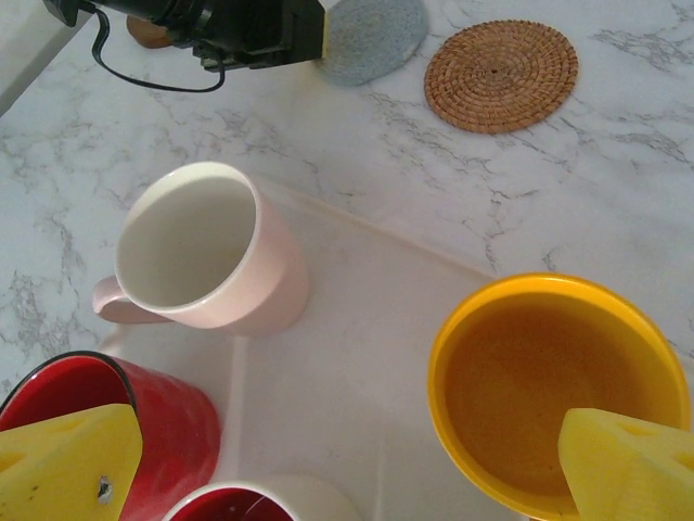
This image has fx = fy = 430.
point-to-point distance the blue coaster at column 374, row 33–the tray at column 358, row 347 (mm): 271
depth at the red cup at column 163, row 423 (mm): 210
the yellow cup at column 542, row 391 to the brown wicker coaster at column 501, row 76 straight line (mm): 225
the tray or the blue coaster at column 374, row 33 farther away: blue coaster
width of the brown wicker coaster at column 501, row 76 (mm): 108
Distance (the pink cup at column 206, row 255, the red cup at column 163, row 423) (mm): 99
